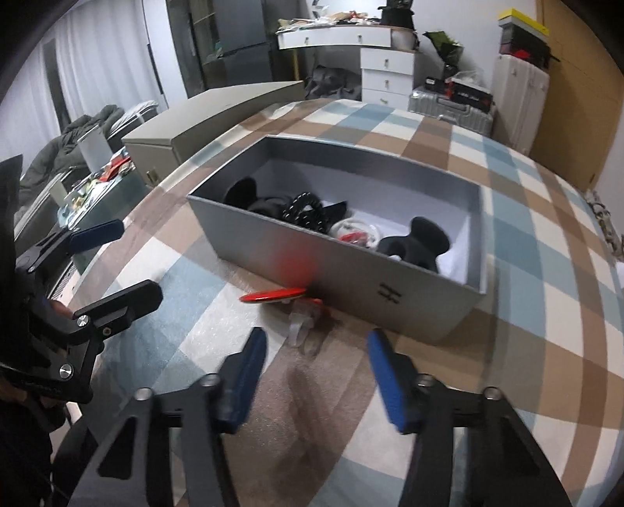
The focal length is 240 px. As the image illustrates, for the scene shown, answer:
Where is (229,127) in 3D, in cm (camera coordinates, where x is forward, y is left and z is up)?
(36.9, 16.8, 26.8)

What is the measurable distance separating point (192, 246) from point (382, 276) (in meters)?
0.176

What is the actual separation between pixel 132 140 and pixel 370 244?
2.068ft

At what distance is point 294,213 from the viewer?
0.501 feet

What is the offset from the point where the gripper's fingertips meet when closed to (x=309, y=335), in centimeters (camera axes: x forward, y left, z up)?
(2.0, 0.7, -0.5)

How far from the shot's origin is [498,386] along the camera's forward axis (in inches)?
4.50

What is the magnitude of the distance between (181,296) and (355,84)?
1.947 meters

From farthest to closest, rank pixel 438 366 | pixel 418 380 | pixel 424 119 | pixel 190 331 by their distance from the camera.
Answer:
1. pixel 424 119
2. pixel 190 331
3. pixel 438 366
4. pixel 418 380

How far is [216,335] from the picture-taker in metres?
0.150

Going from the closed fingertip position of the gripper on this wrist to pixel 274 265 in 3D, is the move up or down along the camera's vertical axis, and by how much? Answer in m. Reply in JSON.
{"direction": "up", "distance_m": 0.040}

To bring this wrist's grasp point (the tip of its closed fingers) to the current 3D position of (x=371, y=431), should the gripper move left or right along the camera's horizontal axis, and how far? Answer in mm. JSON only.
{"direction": "right", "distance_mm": 28}

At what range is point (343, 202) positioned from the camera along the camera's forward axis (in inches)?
8.00

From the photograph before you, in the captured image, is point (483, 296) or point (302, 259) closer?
point (483, 296)

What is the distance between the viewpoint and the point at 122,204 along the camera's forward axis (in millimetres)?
587

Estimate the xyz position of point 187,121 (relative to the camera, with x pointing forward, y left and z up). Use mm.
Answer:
(341, 250, 284)

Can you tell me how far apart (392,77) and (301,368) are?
165.0 cm

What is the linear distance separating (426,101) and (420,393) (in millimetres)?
1385

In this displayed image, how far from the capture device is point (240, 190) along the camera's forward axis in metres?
0.154

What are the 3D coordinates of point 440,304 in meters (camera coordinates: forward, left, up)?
(0.105, -0.058, -0.016)

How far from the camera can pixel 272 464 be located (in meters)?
0.101

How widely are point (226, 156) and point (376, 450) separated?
377 mm

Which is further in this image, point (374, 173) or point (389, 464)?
point (374, 173)

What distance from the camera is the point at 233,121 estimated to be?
0.368 meters

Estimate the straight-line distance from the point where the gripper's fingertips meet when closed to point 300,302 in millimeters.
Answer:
26

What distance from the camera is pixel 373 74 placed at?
1126 millimetres

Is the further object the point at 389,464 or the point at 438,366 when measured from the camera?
the point at 438,366

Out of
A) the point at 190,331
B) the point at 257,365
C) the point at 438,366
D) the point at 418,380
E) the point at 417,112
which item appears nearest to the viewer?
the point at 418,380
